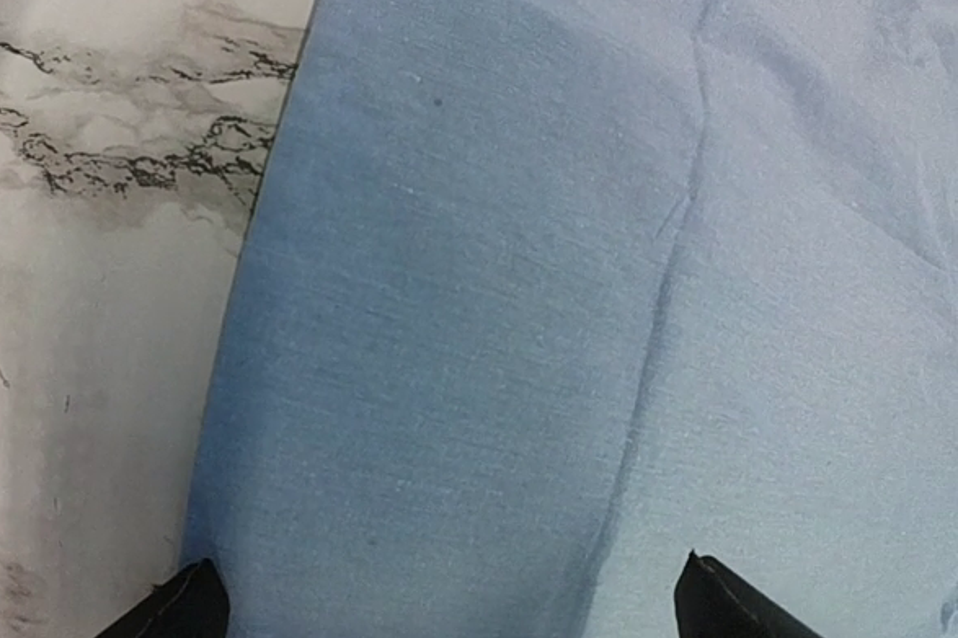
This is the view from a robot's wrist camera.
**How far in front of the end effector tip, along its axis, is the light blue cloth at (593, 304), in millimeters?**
46 millimeters

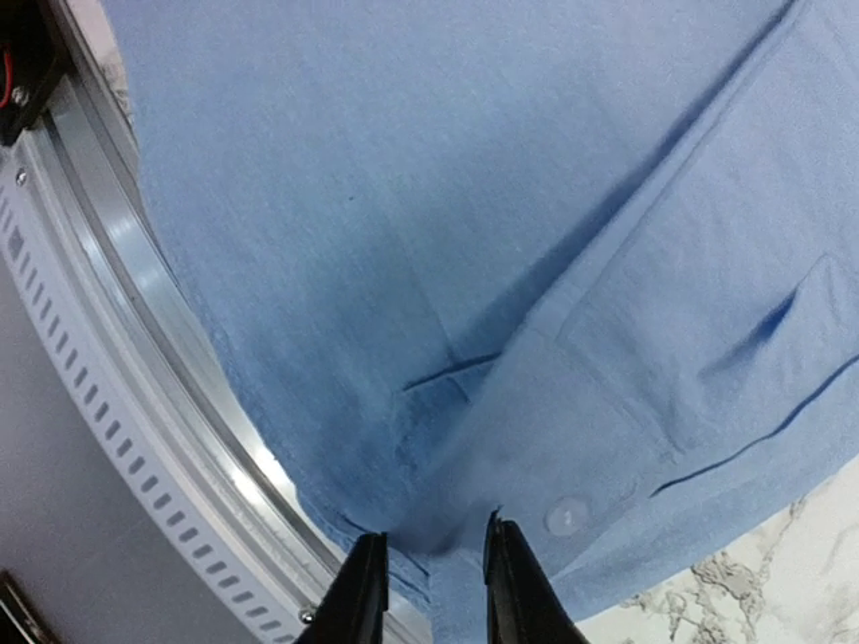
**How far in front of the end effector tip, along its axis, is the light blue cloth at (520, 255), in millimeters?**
69 millimeters

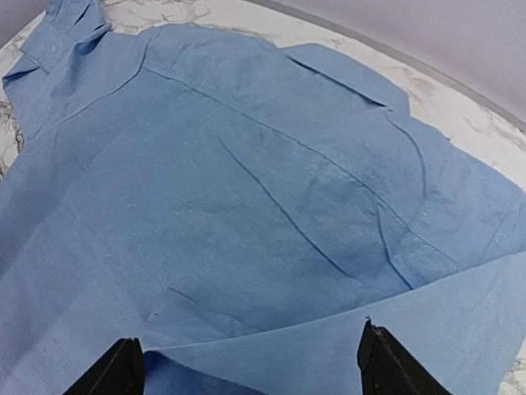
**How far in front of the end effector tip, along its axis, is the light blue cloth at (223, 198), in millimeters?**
180 millimeters

